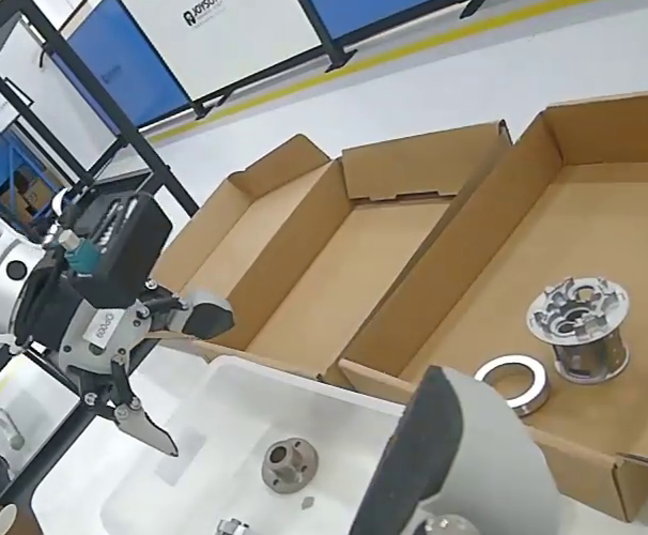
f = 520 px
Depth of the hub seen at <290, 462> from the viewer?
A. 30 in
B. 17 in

B.

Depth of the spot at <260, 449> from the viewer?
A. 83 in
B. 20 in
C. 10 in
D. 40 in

B.

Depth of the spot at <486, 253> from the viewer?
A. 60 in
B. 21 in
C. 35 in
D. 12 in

B.

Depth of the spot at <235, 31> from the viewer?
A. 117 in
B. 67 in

A.

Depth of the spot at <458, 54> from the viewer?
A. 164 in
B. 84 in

B.

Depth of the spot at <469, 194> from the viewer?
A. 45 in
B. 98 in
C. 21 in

C.

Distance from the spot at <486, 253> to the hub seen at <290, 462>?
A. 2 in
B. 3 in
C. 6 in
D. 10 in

D.

